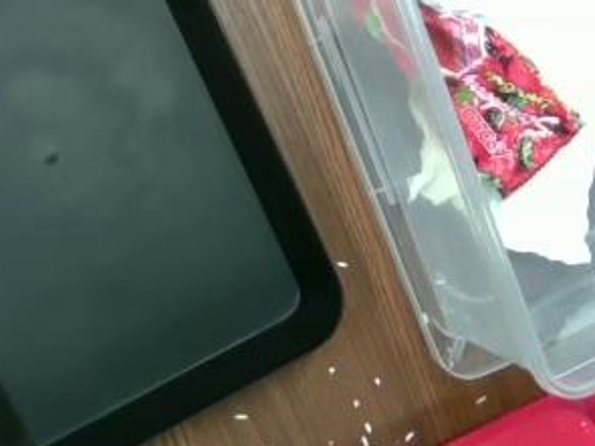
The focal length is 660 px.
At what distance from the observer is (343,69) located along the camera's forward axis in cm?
34.9

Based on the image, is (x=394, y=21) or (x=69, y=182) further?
(x=69, y=182)

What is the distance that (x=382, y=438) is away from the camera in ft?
1.169

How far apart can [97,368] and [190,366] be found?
0.045 m

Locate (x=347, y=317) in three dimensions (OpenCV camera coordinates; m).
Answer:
(0.027, 0.051, 0.352)

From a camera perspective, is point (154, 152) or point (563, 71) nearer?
point (154, 152)

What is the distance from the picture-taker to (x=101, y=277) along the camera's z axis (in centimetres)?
31.7

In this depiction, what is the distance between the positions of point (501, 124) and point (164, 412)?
226 mm

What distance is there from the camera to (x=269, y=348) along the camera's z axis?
13.30 inches

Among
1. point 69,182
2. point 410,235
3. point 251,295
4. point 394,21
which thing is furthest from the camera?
point 410,235

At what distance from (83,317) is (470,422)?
0.222m

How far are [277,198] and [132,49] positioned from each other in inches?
4.01

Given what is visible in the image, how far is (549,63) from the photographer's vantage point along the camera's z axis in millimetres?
343

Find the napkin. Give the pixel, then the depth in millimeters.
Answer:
(565, 9), 343 millimeters

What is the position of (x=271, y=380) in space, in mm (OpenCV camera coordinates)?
(-14, 83, 340)

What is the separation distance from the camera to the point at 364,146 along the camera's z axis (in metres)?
0.353

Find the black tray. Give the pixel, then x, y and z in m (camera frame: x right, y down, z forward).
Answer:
(31, 190), at (-0.126, -0.015, 0.309)

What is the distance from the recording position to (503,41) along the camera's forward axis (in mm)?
330

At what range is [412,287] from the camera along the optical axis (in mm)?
360
